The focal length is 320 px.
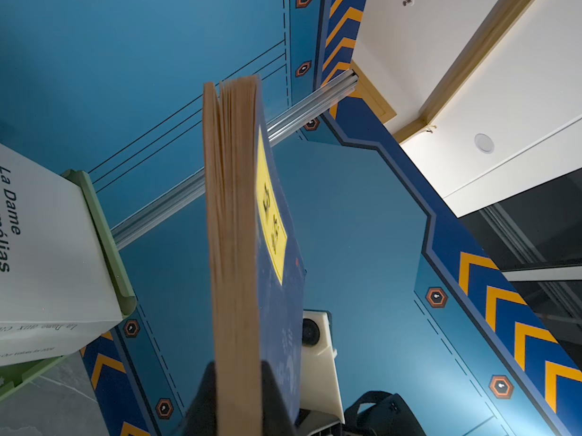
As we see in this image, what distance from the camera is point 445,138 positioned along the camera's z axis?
247.9 centimetres

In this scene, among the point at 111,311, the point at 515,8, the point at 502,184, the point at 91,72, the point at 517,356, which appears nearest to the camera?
the point at 111,311

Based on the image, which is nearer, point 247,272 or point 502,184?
point 247,272

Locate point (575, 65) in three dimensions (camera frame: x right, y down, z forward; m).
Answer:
(1.169, -0.606, 1.523)

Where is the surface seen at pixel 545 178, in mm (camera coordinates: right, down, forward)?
(1368, -212, 2002)

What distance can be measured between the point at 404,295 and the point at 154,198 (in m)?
0.65

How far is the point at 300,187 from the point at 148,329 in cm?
52.2

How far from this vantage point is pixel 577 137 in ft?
5.62

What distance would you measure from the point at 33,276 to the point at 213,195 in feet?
0.78

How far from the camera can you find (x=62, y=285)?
0.838 feet

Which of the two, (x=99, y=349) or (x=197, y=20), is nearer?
(x=197, y=20)

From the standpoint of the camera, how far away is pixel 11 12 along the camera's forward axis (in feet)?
0.90

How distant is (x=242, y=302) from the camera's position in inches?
3.16

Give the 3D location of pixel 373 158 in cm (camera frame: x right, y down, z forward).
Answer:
(20.1, -14.6, 85.3)

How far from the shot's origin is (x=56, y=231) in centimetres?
28.1

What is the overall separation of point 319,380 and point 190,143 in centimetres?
55.6

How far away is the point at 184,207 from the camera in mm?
838

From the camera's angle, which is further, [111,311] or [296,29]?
[296,29]

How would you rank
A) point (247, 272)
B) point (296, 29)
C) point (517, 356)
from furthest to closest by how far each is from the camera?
point (517, 356) > point (296, 29) > point (247, 272)

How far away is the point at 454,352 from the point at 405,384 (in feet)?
0.40

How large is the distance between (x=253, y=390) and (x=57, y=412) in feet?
2.44

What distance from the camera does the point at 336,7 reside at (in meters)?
0.61

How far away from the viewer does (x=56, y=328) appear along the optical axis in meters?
0.24
